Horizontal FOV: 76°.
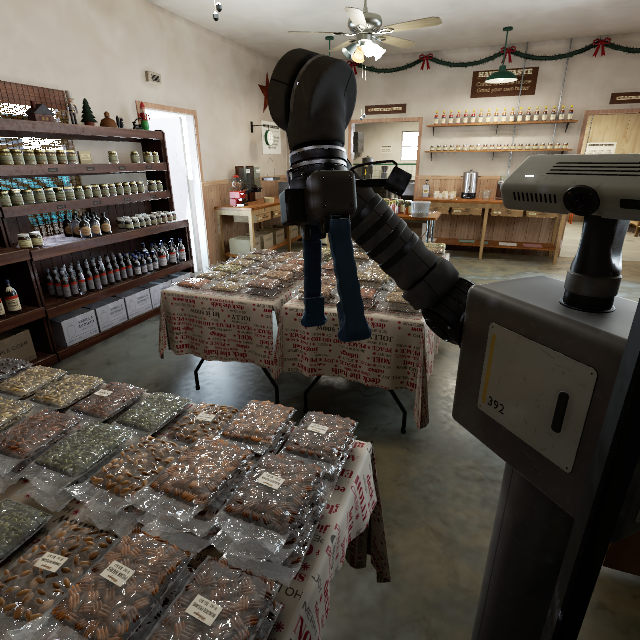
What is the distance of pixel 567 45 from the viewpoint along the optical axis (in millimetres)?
5737

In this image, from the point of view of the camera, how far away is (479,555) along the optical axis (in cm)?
166.5

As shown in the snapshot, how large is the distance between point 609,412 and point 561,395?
217 mm

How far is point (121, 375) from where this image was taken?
3.08 metres

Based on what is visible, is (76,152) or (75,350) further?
(76,152)

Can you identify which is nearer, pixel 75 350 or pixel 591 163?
pixel 591 163

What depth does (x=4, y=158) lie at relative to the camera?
9.517 feet

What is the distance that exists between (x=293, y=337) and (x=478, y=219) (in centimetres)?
567.7

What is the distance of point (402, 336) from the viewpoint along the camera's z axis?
2.06m

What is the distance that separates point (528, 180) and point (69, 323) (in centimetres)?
362.9

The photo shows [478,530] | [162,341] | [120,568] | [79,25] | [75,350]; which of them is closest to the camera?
[120,568]

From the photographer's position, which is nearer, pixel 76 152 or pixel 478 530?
pixel 478 530

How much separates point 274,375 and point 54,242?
224.8 centimetres

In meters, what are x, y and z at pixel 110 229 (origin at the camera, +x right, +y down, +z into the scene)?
(-1.861, -0.804, 3.646)

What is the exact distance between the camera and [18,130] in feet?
9.64

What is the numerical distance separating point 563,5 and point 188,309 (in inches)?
205.43

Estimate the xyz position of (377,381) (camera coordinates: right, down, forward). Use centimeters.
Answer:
(30.5, 32.6, 217.4)

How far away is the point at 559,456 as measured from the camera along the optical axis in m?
0.57

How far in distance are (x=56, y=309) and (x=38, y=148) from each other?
54.12 inches

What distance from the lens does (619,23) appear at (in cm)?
509.2

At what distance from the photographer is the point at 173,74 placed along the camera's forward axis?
15.527 feet

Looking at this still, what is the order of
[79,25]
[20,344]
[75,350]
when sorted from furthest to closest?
[79,25], [75,350], [20,344]

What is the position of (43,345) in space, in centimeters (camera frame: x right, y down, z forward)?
(-217.1, 20.0, 322.2)
